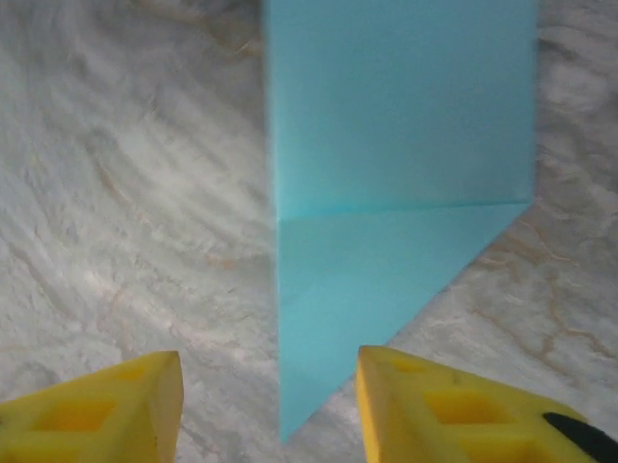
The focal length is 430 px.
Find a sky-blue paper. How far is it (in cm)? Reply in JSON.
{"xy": [402, 39], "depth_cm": 16.6}
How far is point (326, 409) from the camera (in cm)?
18.0
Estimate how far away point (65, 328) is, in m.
0.199
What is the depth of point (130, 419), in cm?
6.7
